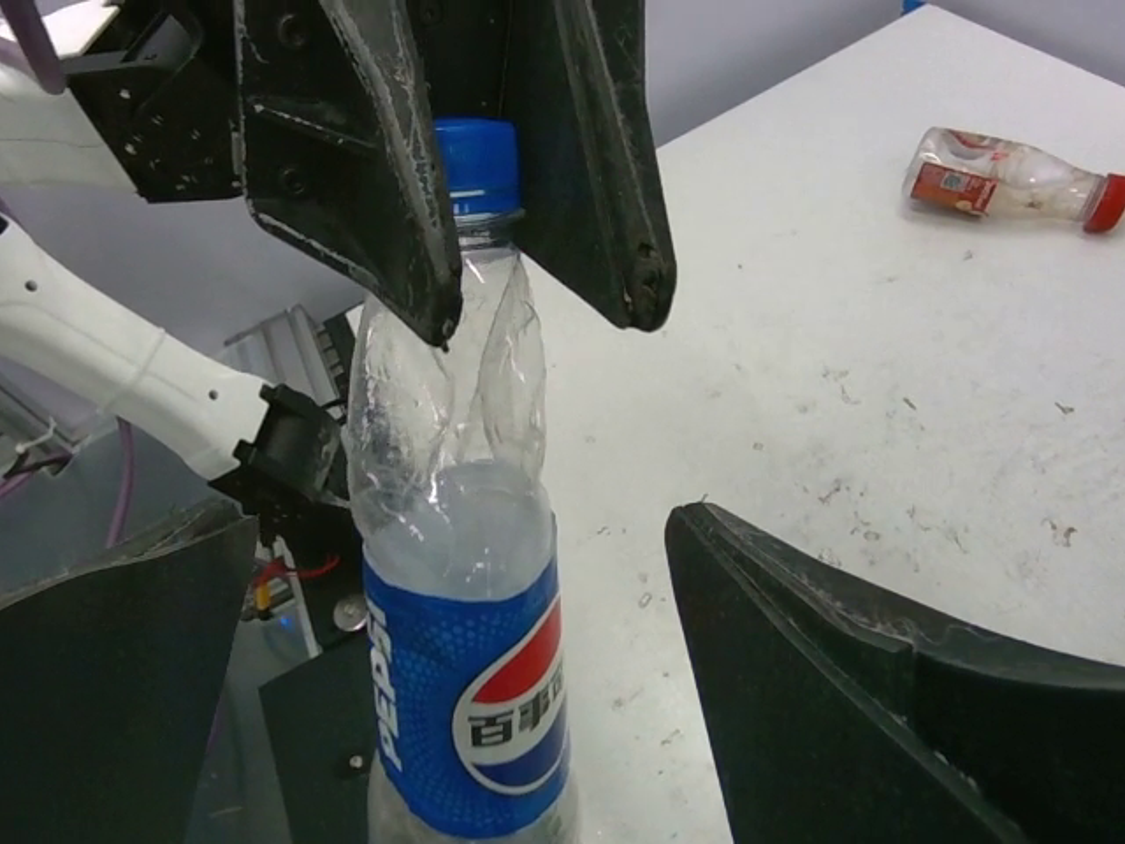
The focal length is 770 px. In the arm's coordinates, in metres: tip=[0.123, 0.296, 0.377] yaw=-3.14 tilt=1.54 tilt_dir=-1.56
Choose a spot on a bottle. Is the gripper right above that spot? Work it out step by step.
Bottle: at (443, 429)
Spot straight below the gripper: (457, 514)
Offset right in the image ~ 0.004 m
Offset up in the image ~ 0.005 m
Image right, in the arm's axes = (cos(yaw), sin(yaw)) = (cos(-3.14), sin(-3.14)) = (-1.000, -0.002)
Image up, in the arm's axes = (-sin(yaw), cos(yaw)) = (0.002, -1.000)
Move = offset right * image right + offset up * image up = 0.004 * (-1.000, -0.002) + 0.005 * (0.002, -1.000) = (-0.004, -0.005) m
Goal = tip + move = (0.123, 0.296) + (-0.004, -0.005) = (0.119, 0.291) m
Distance to move = sqrt((-0.004)**2 + (-0.005)**2) = 0.006 m
Lined up (within 0.02 m)? 0.006 < 0.02, so yes
